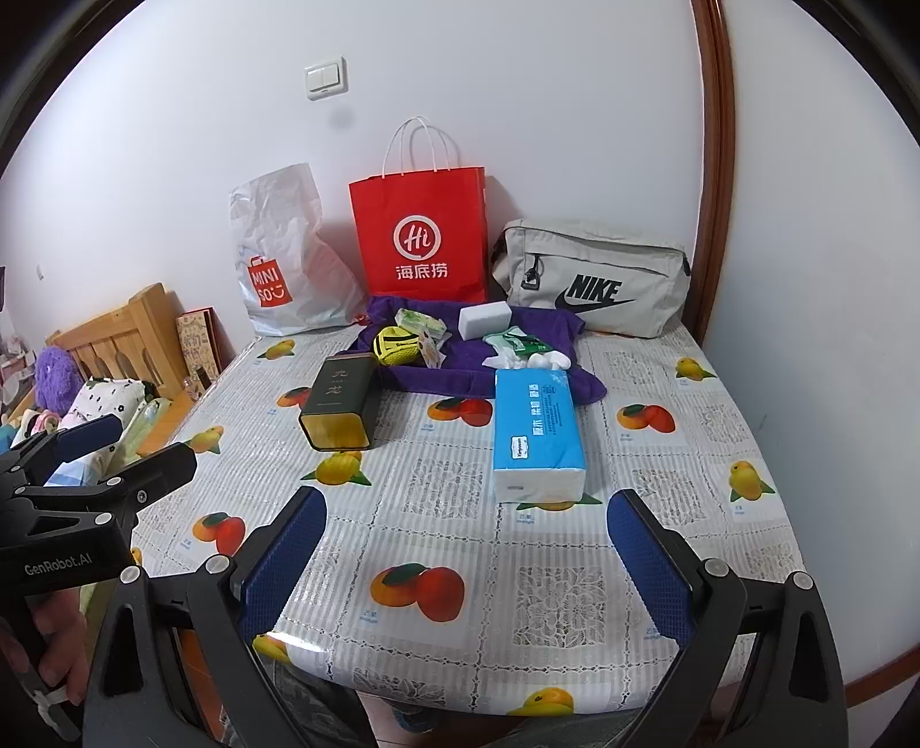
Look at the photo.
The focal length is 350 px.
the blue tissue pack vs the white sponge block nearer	the blue tissue pack
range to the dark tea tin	38.3 cm
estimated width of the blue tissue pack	8.6 cm
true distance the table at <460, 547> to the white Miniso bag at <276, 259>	54.3 cm
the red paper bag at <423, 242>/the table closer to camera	the table
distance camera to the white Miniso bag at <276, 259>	52.5 cm
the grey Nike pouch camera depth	55.8 cm
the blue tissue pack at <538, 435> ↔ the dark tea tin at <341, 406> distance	21.8 cm
